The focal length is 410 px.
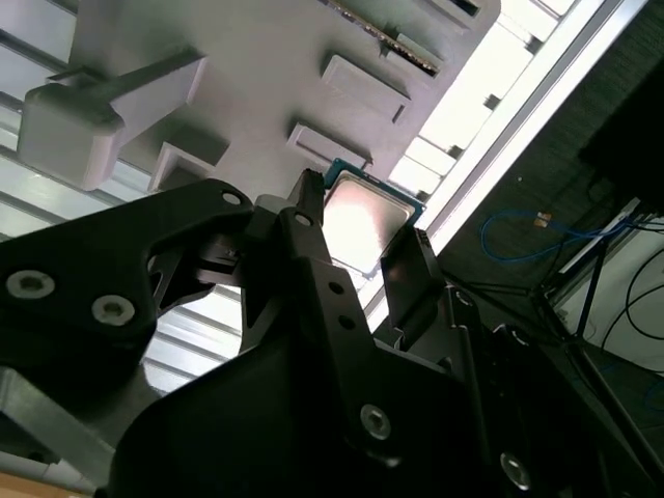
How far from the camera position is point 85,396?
6.1 centimetres

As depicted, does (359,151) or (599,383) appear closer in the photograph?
(359,151)

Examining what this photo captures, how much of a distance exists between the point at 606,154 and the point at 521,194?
0.245 metres

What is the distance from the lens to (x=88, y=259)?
7.1 cm

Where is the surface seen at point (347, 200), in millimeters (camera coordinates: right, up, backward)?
(5, 16, -143)

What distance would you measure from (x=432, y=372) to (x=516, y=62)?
24.6cm

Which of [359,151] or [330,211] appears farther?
[359,151]

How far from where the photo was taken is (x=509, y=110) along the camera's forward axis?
0.276m

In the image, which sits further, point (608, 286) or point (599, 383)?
point (608, 286)

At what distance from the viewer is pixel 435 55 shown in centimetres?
25.1

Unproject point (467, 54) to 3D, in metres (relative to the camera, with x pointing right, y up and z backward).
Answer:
(0.084, 0.119, -0.251)

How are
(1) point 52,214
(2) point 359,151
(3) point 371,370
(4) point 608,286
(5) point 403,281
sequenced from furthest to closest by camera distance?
1. (4) point 608,286
2. (1) point 52,214
3. (2) point 359,151
4. (5) point 403,281
5. (3) point 371,370

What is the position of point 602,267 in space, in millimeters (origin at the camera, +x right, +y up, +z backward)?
(748, -56, -1122)

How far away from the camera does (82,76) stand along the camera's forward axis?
0.249 meters

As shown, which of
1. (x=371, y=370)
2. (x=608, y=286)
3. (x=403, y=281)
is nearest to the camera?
(x=371, y=370)

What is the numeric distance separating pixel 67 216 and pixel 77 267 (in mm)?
305

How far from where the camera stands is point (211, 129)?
0.277 m

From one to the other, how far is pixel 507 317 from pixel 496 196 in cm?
47.3

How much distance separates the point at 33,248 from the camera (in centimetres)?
6.8

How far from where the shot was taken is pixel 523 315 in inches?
55.81

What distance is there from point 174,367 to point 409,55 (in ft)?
1.168

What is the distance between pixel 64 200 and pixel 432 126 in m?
0.282

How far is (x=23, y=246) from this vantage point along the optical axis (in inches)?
2.66
